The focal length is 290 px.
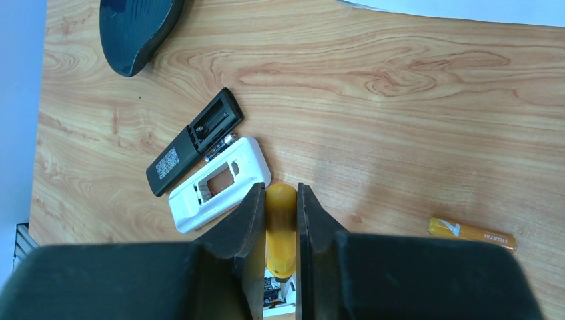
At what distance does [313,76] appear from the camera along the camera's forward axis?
0.23m

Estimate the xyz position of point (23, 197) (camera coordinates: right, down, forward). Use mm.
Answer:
(-573, 88, 633)

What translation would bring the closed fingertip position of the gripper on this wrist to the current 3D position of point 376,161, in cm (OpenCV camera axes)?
(7.5, -1.6, 5.4)

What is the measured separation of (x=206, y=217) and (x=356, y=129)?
0.16 metres

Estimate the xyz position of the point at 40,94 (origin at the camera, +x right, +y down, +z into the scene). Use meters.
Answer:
(-0.492, -0.132, 0.582)

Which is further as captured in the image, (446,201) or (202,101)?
(202,101)

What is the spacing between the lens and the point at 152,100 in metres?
0.36

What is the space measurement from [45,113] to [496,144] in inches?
28.55

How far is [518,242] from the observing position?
0.16 meters

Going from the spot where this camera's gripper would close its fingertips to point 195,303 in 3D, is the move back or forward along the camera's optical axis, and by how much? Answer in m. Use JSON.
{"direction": "back", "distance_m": 0.111}

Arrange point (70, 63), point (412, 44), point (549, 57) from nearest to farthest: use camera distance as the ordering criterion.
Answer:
point (549, 57)
point (412, 44)
point (70, 63)

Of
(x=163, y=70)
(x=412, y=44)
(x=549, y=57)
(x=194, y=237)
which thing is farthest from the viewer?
(x=163, y=70)

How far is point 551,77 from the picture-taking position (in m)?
0.15

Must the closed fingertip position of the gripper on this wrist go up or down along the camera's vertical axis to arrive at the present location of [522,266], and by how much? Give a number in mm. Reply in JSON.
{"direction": "down", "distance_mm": 42}

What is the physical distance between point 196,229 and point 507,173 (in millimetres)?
266

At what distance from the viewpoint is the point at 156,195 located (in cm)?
32.9

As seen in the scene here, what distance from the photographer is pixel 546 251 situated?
0.15 meters

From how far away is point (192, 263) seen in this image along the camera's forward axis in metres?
0.04

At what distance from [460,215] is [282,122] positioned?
14.7cm

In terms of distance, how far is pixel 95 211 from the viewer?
44.2cm

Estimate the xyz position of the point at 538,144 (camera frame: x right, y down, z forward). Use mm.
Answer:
(141, -8, 154)

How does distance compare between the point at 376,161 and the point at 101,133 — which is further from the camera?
the point at 101,133

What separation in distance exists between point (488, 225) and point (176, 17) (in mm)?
342

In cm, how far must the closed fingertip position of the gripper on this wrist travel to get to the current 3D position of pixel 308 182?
8.9

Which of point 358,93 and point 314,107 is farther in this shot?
point 314,107

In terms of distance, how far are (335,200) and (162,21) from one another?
271 mm

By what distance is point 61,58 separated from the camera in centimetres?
52.5
